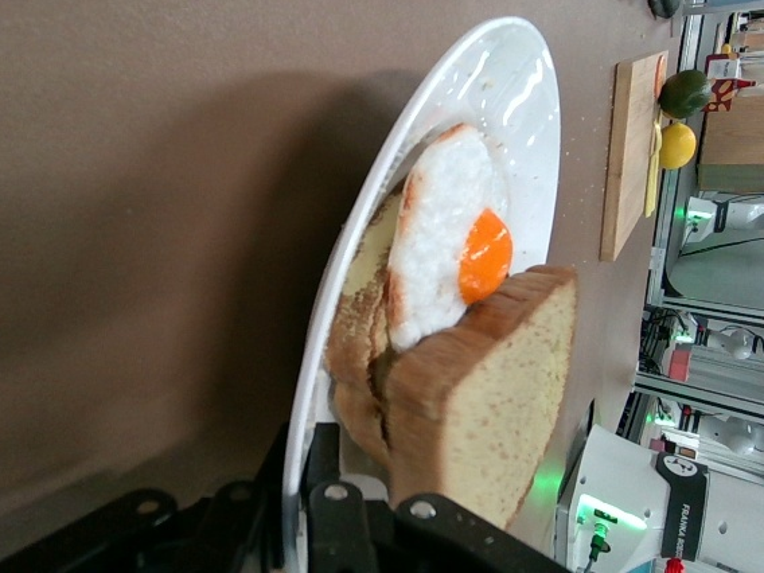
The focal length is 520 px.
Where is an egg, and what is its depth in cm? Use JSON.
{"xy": [451, 250], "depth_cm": 16.0}
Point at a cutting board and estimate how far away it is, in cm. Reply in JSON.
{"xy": [639, 75], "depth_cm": 61.0}
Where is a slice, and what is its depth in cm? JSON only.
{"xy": [475, 394], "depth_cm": 14.8}
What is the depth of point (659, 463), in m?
0.654
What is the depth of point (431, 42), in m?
0.223
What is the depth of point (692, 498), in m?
0.611
